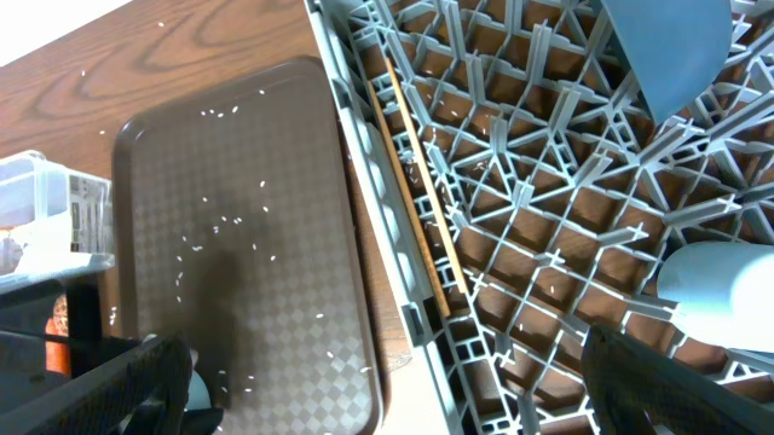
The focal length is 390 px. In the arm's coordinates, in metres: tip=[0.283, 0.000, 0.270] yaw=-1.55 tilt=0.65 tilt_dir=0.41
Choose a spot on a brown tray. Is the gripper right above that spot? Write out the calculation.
Brown tray: at (270, 313)
Where the gripper would land: (468, 304)
Error right in the image ≈ -0.205 m
Error up in the image ≈ -0.014 m
Image right, in the arm's axes = (cos(yaw), sin(yaw)) = (cos(-1.55), sin(-1.55)) = (0.021, -1.000)
Image up, in the arm's axes = (-sin(yaw), cos(yaw)) = (1.000, 0.021)
Move = error right × image right + error up × image up = -0.205 × (0.021, -1.000) + (-0.014) × (1.000, 0.021) = (-0.018, 0.205) m
Target = tip + move = (0.283, 0.000) + (-0.018, 0.205) = (0.265, 0.205) m
Length of the move = √((-0.018)² + 0.205²) = 0.206 m
Lined up (within 0.02 m)? 0.206 ≥ 0.02, so no
